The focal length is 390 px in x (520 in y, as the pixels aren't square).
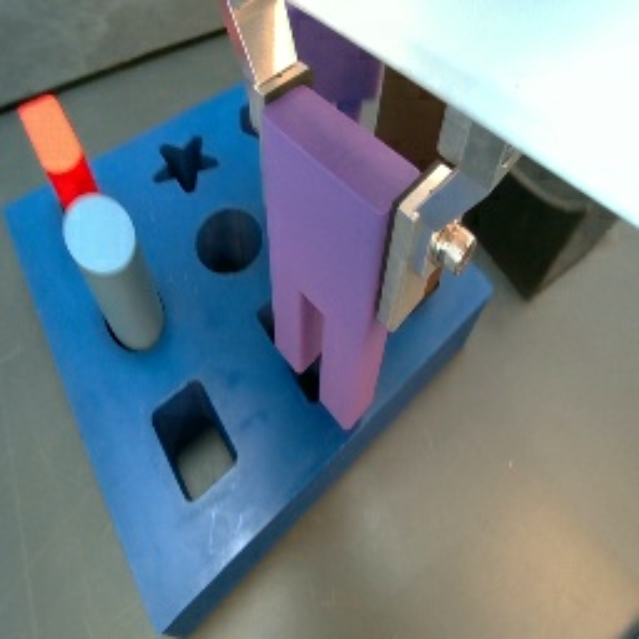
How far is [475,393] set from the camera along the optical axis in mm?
270

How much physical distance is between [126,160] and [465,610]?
307mm

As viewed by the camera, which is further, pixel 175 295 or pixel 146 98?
pixel 146 98

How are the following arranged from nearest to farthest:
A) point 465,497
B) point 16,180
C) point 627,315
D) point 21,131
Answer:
point 465,497 → point 627,315 → point 16,180 → point 21,131

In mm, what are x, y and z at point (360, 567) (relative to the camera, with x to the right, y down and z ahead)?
(28, 105, 221)

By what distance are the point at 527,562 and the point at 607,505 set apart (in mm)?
64

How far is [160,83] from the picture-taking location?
399mm

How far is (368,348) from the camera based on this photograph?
0.149m

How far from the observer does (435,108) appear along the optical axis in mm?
162

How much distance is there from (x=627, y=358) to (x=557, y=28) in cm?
30.3

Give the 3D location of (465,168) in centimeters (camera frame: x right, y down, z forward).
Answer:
(3.8, -2.8, 9.5)

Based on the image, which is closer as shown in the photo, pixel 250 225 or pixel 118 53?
pixel 250 225

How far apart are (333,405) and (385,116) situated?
0.348ft

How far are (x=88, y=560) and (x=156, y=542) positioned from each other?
0.237 ft

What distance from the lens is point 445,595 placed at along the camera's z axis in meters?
0.217

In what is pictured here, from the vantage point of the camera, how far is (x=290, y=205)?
0.454ft

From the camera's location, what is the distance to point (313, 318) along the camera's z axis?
18.2cm

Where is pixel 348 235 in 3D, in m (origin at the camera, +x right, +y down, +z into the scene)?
(0.011, -0.020, 0.122)

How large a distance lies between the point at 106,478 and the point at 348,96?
193 mm

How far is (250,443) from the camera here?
19.7 cm

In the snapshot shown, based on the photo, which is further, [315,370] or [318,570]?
[315,370]

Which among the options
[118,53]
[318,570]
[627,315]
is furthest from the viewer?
[118,53]

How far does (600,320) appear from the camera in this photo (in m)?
0.300
